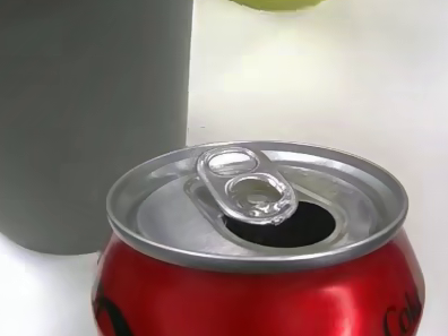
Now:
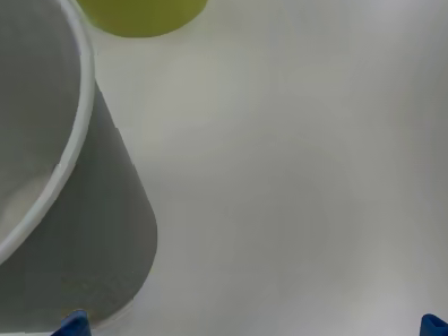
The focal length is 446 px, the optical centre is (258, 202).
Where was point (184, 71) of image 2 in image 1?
[275, 51]
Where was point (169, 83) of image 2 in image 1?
[254, 55]
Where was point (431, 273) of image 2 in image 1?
out of view
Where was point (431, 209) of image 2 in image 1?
out of view
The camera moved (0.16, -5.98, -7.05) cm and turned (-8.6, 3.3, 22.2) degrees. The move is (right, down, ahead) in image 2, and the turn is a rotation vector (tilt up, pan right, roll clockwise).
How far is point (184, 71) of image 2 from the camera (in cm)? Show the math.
Same point in image 1: (275, 51)
Lens distortion: small
Corrected for the turn = (275, 51) rotated by (8.6, -3.3, -22.2) degrees = (174, -17)
Shift in y = -17 − 71 = -88 px
Pixels from centre = -17 − 202 = -219 px
Depth = (focal length × move down − pixels from centre × move ahead) / shift = (446 × (-5.98) − (-219) × (-7.05)) / (-88) = (-2667.08 − 1543.95) / (-88) = -4211.03 / (-88) = 47.9 cm
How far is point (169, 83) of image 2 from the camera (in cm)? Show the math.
Same point in image 1: (254, 55)
Lens distortion: small
Corrected for the turn = (254, 55) rotated by (8.6, -3.3, -22.2) degrees = (155, -4)
Shift in y = -4 − 83 = -87 px
Pixels from centre = -4 − 202 = -206 px
Depth = (focal length × move down − pixels from centre × move ahead) / shift = (446 × (-5.98) − (-206) × (-7.05)) / (-87) = (-2667.08 − 1452.3) / (-87) = -4119.38 / (-87) = 47.3 cm
